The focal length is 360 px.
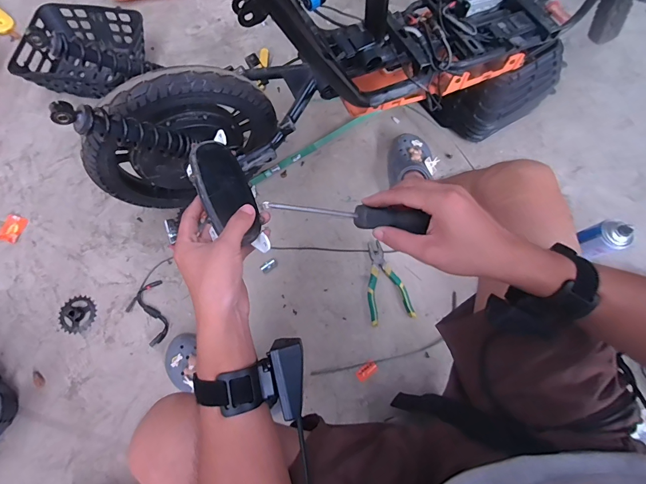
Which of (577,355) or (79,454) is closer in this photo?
(577,355)

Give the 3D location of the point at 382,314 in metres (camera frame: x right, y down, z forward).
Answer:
(0.138, 0.170, 0.863)

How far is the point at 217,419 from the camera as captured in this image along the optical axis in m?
0.313

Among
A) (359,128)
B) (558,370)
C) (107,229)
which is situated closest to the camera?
(558,370)

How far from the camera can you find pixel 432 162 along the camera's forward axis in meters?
0.946

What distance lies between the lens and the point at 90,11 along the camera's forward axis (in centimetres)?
101.8

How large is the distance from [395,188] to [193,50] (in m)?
1.063

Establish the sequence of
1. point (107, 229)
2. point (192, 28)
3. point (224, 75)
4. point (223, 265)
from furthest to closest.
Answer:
1. point (192, 28)
2. point (107, 229)
3. point (224, 75)
4. point (223, 265)

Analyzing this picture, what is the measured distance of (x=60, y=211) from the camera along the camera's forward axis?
0.926m

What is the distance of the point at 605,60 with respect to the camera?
1.242 m

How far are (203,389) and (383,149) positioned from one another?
32.89 inches

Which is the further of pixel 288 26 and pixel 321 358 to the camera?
pixel 321 358

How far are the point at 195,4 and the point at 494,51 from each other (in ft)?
3.299

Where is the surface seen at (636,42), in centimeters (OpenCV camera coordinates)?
(109.4, -70.2, 128.3)

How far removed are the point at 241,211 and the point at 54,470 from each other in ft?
2.581

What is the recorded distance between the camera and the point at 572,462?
15.50 inches

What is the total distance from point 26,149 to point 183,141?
30.24 inches

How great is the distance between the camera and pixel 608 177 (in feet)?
3.512

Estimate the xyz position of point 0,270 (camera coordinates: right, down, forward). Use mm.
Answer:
(-825, 73, 864)

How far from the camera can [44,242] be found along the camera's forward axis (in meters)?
0.897

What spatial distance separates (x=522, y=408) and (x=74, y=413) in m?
0.868

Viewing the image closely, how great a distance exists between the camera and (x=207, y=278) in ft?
1.065
